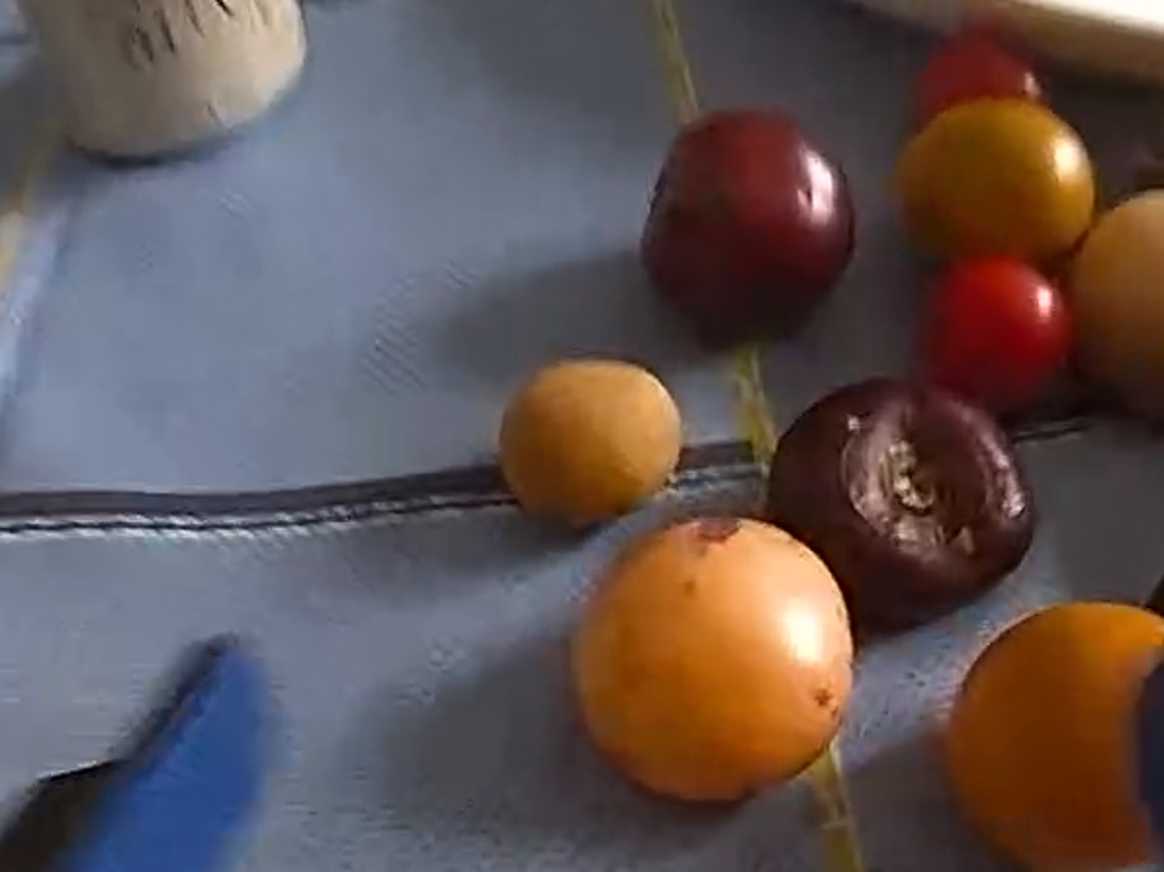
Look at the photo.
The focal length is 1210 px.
> How wide is the pale orange fruit seen at <715, 659>, for grasping purposes (cm)?
4
> Distance of the pale orange fruit seen at <715, 659> from the lens (cm)?
15
